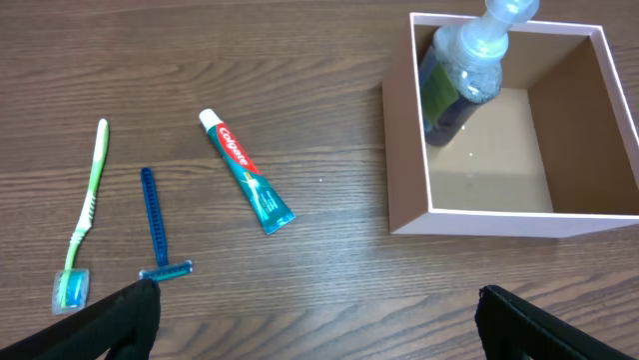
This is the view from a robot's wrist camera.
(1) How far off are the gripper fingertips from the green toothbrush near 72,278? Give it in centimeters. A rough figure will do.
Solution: 29cm.
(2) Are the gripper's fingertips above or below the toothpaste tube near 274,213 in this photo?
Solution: Below.
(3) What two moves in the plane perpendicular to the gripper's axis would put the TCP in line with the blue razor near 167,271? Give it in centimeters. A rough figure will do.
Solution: 14cm to the left, then 13cm down.
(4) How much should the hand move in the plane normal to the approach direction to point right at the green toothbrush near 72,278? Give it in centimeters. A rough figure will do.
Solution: 22cm to the left, then 13cm down.
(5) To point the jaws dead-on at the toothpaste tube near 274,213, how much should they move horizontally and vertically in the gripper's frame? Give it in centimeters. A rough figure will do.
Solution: 4cm to the left, then 9cm down.
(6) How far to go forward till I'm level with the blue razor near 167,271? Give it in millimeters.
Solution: 160mm.
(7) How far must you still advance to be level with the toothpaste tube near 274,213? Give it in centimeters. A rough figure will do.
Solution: 20cm.
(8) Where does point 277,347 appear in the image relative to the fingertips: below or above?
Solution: Below.
